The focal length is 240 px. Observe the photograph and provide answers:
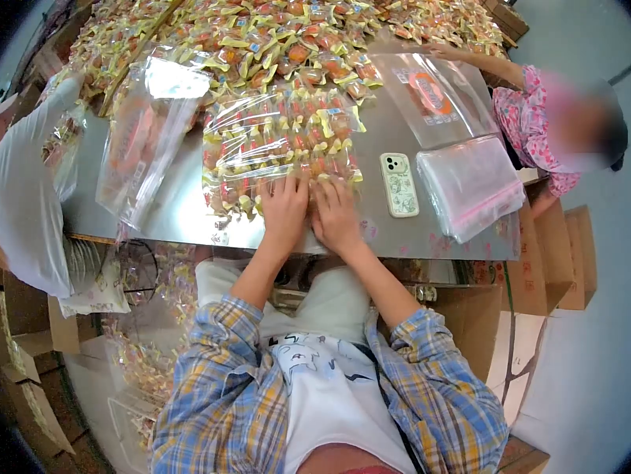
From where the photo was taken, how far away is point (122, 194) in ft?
1.455

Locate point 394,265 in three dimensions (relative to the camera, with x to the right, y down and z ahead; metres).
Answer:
(0.381, 0.141, 1.132)

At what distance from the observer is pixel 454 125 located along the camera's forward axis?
63.4 centimetres

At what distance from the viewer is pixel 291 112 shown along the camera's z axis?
0.507 metres

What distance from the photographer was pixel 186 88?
436 millimetres

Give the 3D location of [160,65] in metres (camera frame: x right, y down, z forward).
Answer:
(-0.413, -0.442, 0.413)

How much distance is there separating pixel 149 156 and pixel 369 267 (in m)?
0.563

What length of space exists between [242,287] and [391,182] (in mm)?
423

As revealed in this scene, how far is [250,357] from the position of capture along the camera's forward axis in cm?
36.0

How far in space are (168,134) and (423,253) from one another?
68.6cm

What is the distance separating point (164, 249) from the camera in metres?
1.075

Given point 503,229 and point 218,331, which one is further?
point 503,229

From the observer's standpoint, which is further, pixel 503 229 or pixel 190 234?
pixel 503 229

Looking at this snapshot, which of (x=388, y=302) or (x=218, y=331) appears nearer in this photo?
(x=218, y=331)

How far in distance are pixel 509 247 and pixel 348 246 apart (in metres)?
0.607

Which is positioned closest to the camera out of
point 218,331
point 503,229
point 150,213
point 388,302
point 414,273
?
point 218,331

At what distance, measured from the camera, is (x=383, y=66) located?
65.7 cm

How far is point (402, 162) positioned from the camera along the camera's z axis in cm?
58.3

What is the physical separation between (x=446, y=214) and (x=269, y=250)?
0.441 meters

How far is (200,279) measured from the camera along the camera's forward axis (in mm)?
605

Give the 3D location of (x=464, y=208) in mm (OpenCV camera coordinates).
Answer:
(390, -74, 549)

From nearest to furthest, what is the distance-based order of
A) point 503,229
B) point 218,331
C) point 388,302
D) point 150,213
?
1. point 218,331
2. point 388,302
3. point 150,213
4. point 503,229

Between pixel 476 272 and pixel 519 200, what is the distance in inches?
21.11
